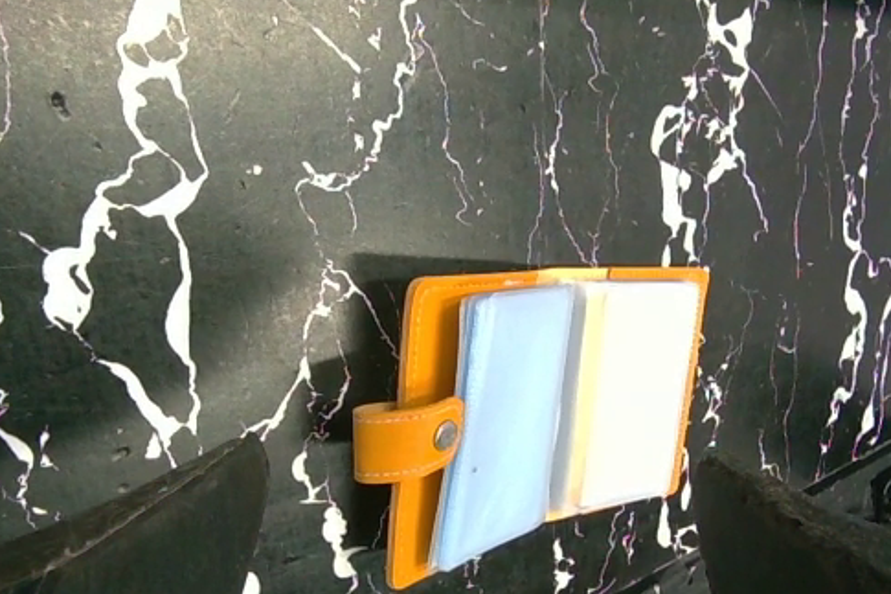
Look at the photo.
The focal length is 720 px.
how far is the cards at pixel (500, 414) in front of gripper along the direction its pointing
That'd be 0.06 metres.
